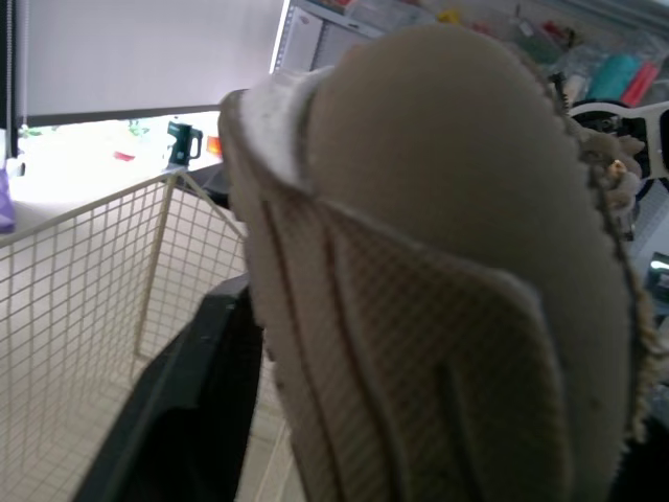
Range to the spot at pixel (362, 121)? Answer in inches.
2.6 inches or so.

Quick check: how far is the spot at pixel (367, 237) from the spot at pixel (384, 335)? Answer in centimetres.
Just about 1.4 centimetres.

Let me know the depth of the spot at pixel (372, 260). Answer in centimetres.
Depth: 6.1 centimetres.

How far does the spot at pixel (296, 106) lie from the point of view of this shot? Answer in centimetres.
Maybe 7.2 centimetres.

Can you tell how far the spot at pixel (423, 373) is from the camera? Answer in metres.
I'd say 0.060 metres.

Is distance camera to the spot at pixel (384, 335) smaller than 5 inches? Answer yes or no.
Yes

